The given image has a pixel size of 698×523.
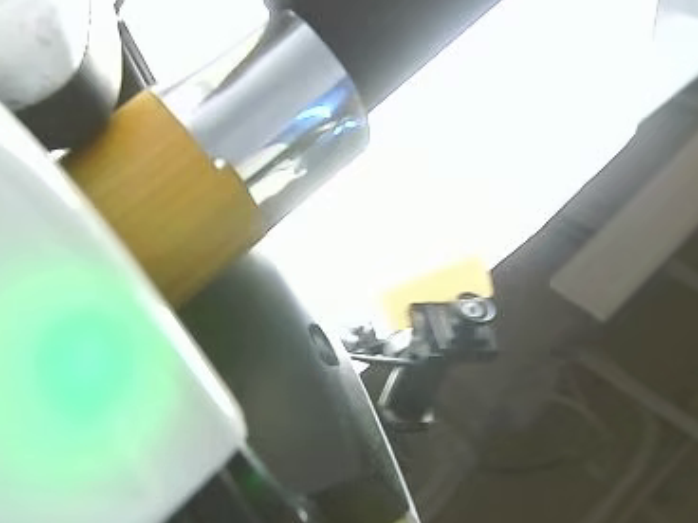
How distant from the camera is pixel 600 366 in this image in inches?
77.08

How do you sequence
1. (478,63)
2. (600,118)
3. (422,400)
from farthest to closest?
1. (600,118)
2. (478,63)
3. (422,400)

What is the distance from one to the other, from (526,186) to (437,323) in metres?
0.363

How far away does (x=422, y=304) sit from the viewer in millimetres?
362

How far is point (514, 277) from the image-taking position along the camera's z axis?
1.874 m

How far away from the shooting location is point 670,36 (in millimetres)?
644

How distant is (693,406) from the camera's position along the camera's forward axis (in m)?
1.980

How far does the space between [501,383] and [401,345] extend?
1638 mm

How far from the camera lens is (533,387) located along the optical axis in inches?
76.47

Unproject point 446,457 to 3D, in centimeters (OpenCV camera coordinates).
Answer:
(28.8, 59.3, 194.3)

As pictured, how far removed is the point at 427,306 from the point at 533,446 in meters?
1.777

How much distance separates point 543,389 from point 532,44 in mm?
1573

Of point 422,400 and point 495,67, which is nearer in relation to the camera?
point 422,400

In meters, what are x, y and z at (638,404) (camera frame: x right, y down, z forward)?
(0.864, 0.432, 1.986)

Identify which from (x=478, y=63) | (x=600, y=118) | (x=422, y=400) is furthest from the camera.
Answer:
(x=600, y=118)

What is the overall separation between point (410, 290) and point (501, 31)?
0.860ft

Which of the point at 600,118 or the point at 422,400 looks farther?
the point at 600,118

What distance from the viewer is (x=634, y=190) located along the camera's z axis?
1.875m

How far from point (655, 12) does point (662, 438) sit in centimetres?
171.4

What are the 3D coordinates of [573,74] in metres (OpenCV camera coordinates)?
(0.204, -0.172, 0.601)

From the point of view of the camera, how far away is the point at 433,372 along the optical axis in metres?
0.366

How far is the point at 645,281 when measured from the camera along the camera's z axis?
190.1cm
